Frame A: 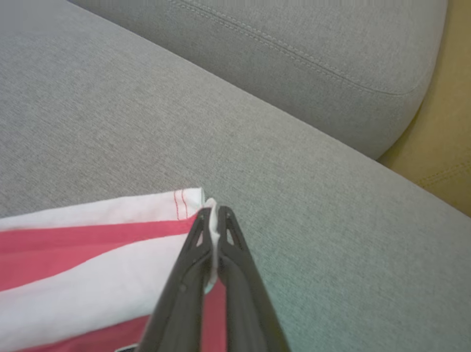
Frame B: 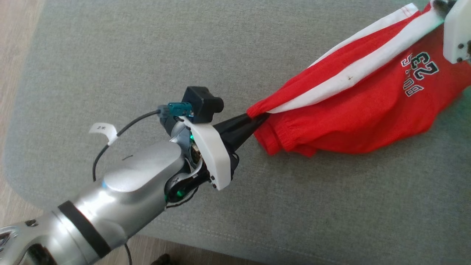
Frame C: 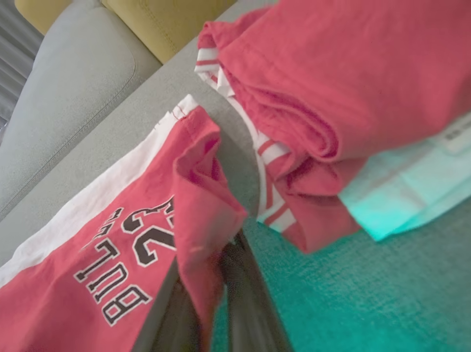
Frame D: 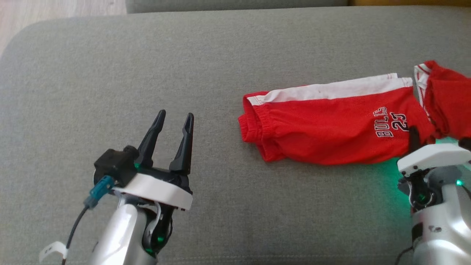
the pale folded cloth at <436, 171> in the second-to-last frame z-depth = 0.094 meters
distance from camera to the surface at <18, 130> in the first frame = 0.158 meters
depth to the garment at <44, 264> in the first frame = 0.111 meters
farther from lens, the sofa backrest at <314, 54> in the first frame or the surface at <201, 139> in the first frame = the sofa backrest at <314, 54> in the first frame
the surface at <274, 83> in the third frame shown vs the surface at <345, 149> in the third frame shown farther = the surface at <274, 83> in the third frame shown
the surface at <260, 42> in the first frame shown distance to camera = 0.300 meters
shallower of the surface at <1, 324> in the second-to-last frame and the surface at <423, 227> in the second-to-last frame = the surface at <423, 227> in the second-to-last frame
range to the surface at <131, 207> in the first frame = 0.142 meters
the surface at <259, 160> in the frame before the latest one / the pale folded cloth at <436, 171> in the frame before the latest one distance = 0.076 meters
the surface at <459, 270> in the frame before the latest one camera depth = 0.086 meters
